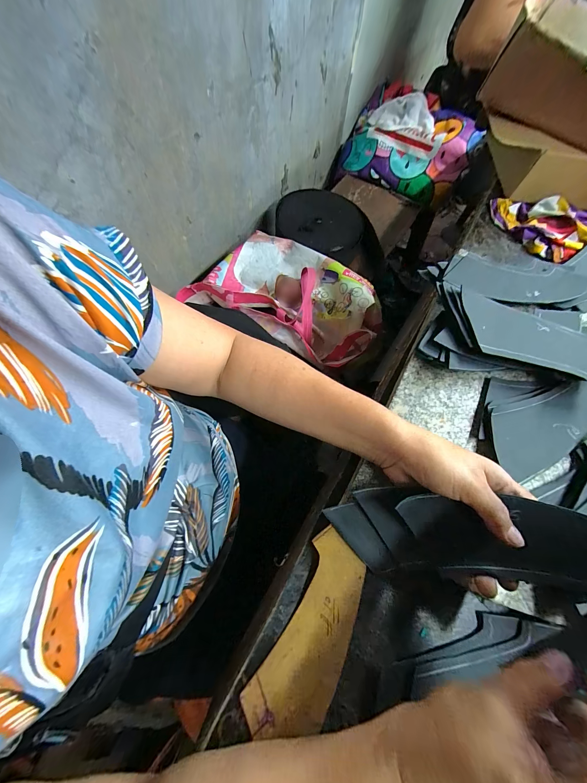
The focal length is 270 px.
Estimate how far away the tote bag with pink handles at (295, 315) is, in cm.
57.4
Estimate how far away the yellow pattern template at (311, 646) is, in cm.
23.0
